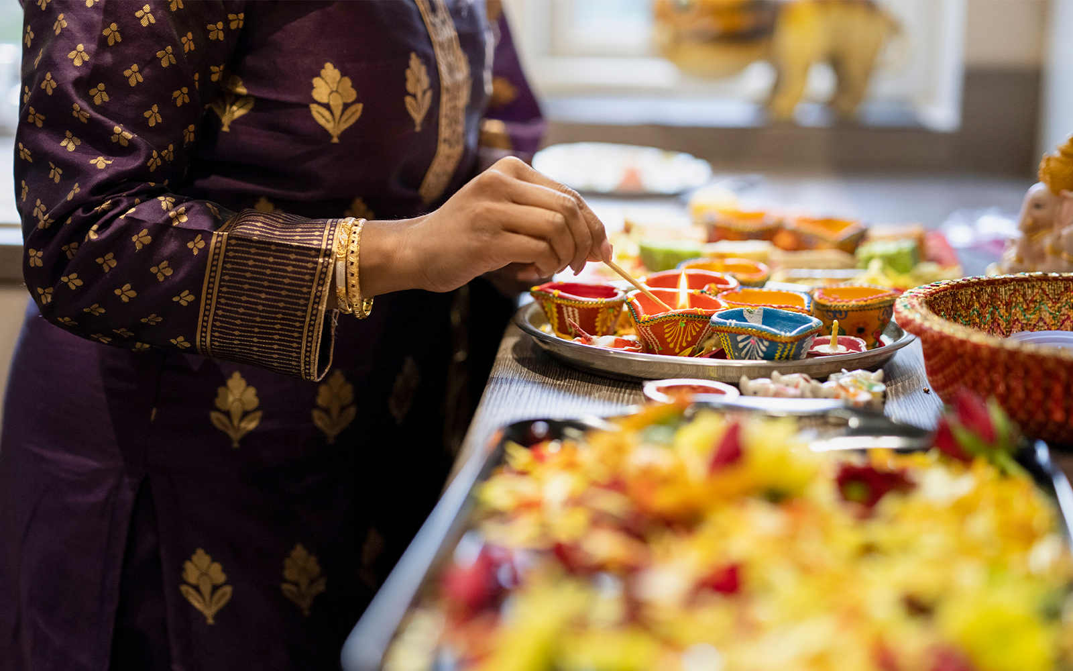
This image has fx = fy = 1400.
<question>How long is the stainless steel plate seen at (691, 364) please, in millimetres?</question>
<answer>About 273 millimetres</answer>
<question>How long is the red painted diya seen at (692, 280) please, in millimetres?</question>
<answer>About 79 millimetres</answer>
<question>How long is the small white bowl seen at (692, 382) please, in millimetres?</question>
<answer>About 60 millimetres</answer>
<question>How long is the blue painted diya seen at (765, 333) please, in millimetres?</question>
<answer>About 71 millimetres</answer>
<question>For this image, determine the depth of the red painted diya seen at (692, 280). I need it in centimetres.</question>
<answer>About 111.9 centimetres</answer>
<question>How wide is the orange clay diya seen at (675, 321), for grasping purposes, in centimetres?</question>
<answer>About 6.6 centimetres</answer>
